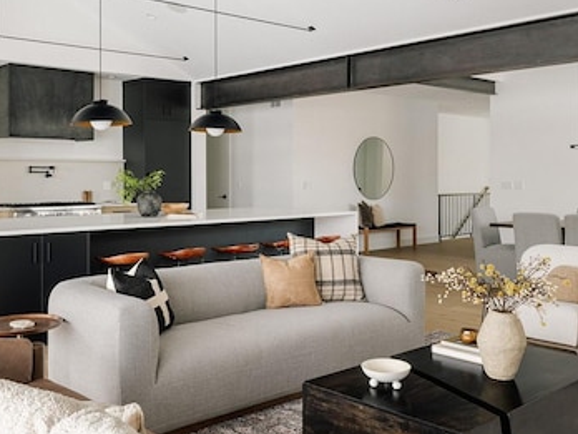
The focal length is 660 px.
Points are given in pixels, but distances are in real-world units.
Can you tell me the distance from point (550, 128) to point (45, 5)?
22.2 feet

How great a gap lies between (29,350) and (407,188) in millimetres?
9676

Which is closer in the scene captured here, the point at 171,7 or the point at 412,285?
the point at 412,285

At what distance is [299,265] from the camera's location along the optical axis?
4.15 m

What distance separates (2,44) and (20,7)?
52 cm

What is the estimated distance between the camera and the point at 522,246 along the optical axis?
6.81 meters

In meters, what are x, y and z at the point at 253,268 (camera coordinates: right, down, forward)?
(-0.23, 0.32, 4.11)

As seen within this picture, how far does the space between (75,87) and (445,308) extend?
5.25m

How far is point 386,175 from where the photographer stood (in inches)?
440

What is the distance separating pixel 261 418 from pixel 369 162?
7828 millimetres

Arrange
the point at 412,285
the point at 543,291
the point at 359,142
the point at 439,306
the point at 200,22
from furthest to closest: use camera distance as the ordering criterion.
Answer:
the point at 359,142 → the point at 200,22 → the point at 439,306 → the point at 412,285 → the point at 543,291

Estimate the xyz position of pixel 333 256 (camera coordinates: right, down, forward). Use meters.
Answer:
(0.28, 0.25, 4.29)

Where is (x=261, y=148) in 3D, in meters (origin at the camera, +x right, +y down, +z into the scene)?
(-0.43, -1.05, 9.99)

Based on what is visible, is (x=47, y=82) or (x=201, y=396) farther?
(x=47, y=82)

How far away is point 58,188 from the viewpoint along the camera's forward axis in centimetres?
849

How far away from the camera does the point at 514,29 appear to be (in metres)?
6.10

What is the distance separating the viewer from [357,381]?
282 cm

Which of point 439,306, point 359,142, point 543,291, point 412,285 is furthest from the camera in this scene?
point 359,142

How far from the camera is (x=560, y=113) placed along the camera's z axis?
896cm

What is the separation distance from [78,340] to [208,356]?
2.04 ft

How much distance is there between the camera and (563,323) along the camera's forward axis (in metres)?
4.24

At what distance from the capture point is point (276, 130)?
9.73m
